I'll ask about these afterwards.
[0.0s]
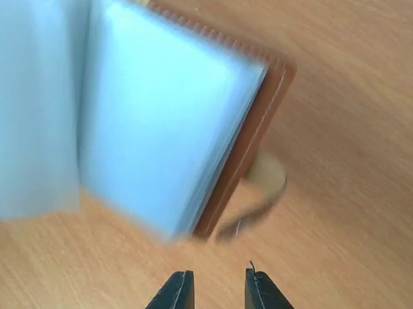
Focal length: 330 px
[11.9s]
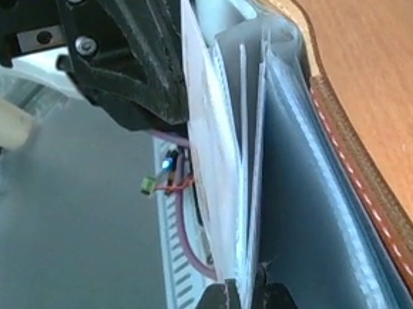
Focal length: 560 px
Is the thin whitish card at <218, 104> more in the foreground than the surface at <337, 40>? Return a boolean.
True
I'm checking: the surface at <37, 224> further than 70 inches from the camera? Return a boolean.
False
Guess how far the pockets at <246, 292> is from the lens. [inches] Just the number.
3.5
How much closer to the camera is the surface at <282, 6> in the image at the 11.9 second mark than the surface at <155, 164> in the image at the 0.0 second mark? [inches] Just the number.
0.8
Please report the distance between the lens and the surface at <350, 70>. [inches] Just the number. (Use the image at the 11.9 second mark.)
16.6
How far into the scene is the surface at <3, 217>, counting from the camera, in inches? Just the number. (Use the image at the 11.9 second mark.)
31.1
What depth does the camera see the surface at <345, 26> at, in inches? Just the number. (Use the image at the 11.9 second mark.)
17.5
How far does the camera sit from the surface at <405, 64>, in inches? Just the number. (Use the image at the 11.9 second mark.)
15.2
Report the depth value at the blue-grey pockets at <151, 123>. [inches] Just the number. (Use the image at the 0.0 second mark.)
5.2
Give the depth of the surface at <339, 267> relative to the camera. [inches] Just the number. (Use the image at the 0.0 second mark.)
13.2
